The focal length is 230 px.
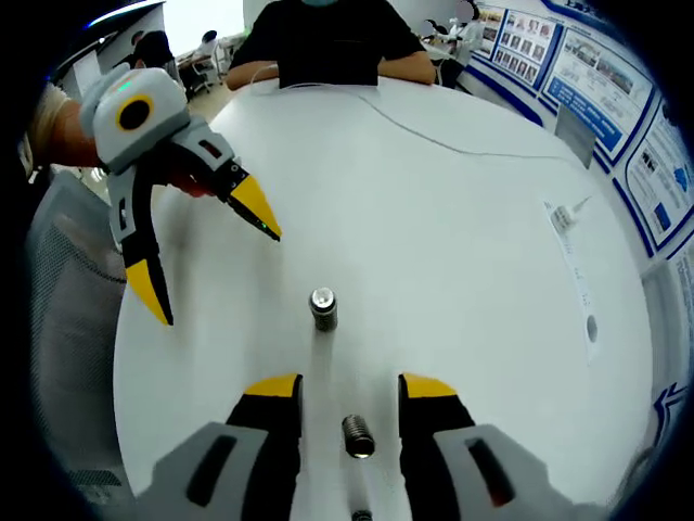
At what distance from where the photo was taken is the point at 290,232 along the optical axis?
0.203m

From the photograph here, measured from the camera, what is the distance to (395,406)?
0.471ft

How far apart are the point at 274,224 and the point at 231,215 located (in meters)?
0.097

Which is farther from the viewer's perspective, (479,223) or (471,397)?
(479,223)

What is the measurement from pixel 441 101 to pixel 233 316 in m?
0.575

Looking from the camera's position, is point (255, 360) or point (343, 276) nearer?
point (255, 360)

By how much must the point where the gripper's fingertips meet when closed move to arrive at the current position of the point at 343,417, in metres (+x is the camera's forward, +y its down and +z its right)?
(0.013, 0.044, -0.010)

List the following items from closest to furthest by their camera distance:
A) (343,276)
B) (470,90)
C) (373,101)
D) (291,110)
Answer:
(343,276) → (291,110) → (373,101) → (470,90)

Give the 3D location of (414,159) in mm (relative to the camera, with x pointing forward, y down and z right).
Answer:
(268, -143, 83)

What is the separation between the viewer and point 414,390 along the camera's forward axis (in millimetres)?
85

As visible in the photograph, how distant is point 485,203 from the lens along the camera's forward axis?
24.4 centimetres

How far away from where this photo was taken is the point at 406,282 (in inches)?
7.43

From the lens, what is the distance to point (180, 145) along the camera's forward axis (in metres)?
0.115

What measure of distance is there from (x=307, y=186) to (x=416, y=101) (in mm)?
353

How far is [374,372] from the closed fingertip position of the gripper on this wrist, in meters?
0.035

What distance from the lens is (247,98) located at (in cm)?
35.8

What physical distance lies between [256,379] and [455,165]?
337mm

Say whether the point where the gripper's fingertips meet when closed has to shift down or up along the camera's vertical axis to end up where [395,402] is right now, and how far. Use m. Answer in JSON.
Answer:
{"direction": "down", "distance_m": 0.036}

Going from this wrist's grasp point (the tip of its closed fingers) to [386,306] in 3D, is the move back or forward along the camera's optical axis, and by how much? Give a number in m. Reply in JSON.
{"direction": "forward", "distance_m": 0.053}

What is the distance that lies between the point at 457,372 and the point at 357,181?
211 millimetres

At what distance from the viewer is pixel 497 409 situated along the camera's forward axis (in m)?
0.140

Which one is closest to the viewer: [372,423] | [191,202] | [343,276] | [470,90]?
[372,423]

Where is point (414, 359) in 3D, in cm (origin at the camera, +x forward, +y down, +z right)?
(16.0, 7.0, 4.8)

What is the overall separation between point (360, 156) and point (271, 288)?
190 mm

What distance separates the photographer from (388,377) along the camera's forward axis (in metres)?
0.153

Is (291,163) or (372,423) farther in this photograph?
(291,163)

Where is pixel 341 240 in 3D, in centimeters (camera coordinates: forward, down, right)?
(20.2, -2.5, -0.9)
